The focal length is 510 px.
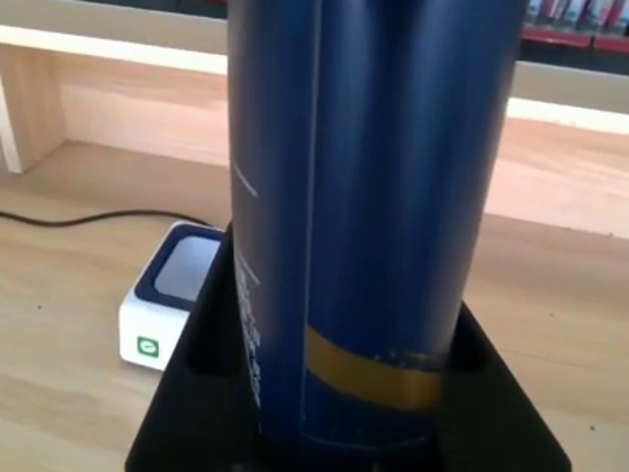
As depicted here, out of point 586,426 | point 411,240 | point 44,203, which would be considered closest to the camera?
point 411,240

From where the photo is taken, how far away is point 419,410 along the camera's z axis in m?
0.07

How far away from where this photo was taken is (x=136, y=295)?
317 mm

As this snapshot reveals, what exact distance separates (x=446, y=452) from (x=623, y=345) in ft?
1.45

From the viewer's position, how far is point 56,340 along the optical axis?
1.154 feet

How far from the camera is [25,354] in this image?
0.34m

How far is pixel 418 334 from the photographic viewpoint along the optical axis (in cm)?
6.3

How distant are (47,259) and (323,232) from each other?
0.43 m

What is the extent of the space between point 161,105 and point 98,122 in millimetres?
95

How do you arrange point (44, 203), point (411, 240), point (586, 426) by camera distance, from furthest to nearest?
point (44, 203) → point (586, 426) → point (411, 240)

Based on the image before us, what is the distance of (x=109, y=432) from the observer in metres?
0.30

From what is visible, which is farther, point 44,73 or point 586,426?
point 44,73

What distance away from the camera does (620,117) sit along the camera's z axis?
17.17 inches

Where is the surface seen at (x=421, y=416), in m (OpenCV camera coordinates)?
(0.014, 0.025, 0.069)

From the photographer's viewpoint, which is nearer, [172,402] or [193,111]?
[172,402]

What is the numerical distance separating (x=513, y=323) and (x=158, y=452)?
419 millimetres

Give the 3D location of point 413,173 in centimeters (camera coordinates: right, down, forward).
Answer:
(1.0, -0.6, 5.3)

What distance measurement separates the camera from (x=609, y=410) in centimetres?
37.8

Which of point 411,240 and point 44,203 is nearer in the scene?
point 411,240

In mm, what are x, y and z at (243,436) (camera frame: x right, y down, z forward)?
(-10, 27, 68)

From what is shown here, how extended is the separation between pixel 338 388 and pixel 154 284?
281mm

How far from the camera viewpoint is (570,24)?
5.634ft
